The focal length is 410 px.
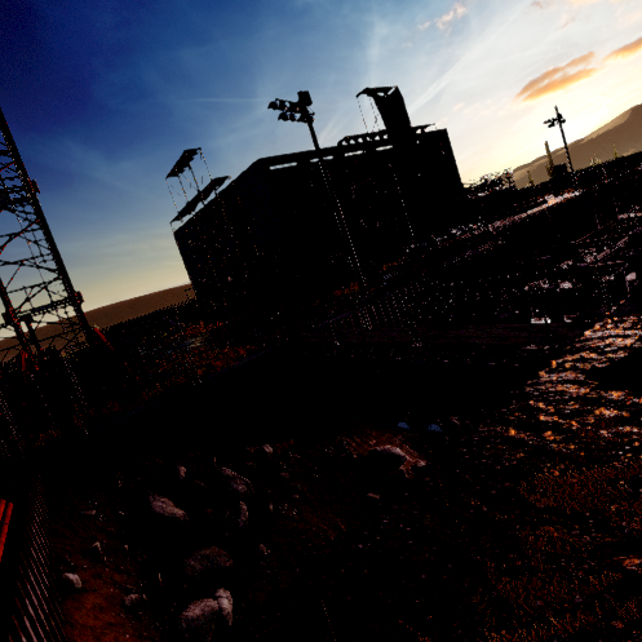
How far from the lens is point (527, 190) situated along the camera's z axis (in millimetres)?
68318

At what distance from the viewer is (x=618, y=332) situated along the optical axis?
821 cm

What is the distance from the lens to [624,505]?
14.1 feet

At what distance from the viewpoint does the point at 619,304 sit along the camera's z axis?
31.7 feet

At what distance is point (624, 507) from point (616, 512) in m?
0.10

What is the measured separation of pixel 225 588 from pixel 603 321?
11.2 m

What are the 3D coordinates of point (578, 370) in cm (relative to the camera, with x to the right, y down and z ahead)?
(467, 84, 740)

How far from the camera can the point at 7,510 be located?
8.95m

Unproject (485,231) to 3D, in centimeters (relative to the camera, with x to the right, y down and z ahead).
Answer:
(1129, -627, 2756)

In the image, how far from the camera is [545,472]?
5.16m

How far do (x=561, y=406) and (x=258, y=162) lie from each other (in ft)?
100

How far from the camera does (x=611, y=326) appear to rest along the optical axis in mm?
8665

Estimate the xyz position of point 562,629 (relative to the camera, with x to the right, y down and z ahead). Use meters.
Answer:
(1.90, 2.39, 3.35)

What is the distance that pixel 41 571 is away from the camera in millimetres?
8872

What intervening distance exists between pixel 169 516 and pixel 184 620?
127 inches

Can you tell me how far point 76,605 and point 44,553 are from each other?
4.33 ft

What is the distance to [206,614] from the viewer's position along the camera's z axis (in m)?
9.60

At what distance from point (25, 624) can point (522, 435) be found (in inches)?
310
